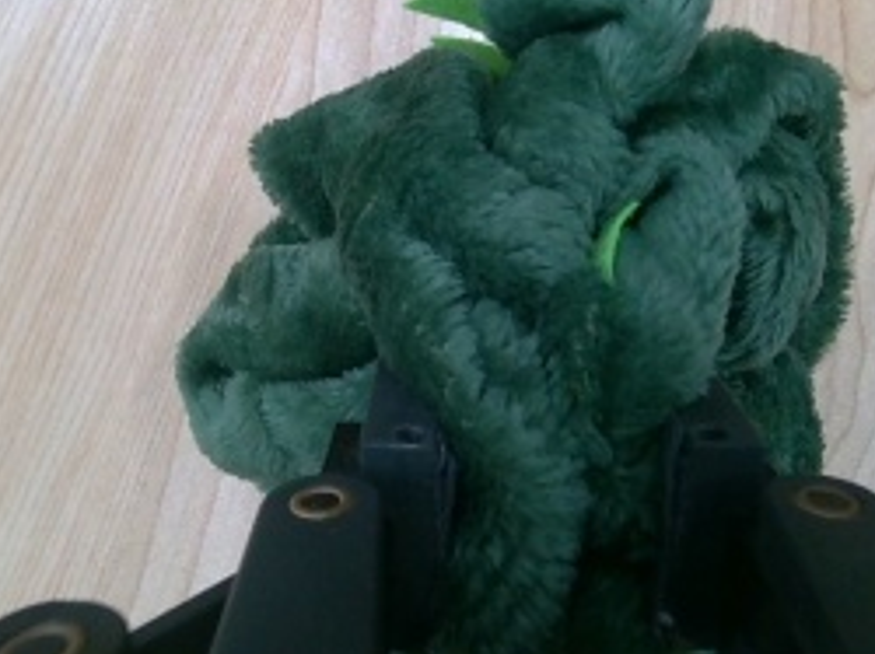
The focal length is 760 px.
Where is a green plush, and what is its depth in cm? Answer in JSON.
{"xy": [558, 232], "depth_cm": 7.5}
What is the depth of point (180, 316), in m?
0.176
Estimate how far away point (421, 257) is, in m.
0.077
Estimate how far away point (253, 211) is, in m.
0.178
